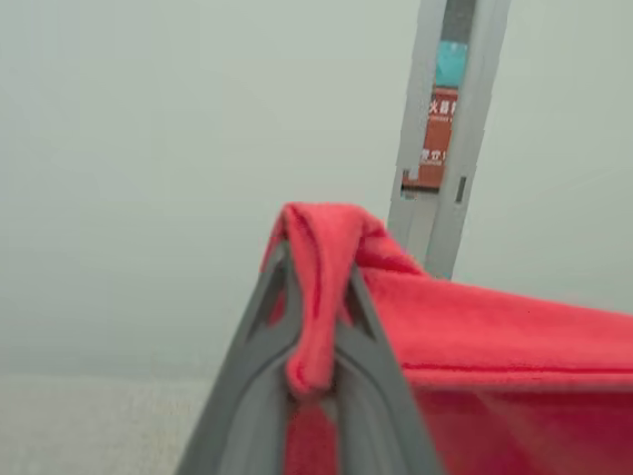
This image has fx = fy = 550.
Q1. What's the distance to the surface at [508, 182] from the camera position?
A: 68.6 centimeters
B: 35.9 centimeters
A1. A

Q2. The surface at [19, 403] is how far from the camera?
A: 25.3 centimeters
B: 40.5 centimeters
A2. B

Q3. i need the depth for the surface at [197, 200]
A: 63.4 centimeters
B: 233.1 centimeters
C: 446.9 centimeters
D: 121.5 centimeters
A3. A

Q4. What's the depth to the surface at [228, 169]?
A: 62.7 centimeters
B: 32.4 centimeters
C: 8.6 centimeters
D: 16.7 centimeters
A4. A

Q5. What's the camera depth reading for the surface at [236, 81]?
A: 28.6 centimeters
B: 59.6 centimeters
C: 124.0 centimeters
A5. B

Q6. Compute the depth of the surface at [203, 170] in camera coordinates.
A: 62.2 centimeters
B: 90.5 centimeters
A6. A

